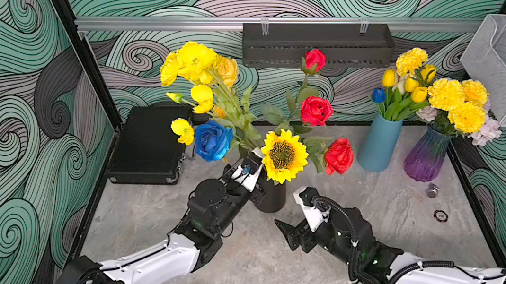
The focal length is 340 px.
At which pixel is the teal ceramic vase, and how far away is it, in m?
(378, 148), 1.041 m
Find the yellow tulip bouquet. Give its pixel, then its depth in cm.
(395, 99), 89.1 cm
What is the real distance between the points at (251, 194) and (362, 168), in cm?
52.2
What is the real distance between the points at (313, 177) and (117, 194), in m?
0.608
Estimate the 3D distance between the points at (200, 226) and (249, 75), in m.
0.624
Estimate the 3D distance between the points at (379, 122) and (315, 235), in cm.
41.1
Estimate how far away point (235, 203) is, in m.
0.698
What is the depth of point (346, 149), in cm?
70.9
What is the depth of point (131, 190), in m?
1.054
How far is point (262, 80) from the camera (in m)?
1.149
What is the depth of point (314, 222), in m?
0.728
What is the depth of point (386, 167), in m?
1.104
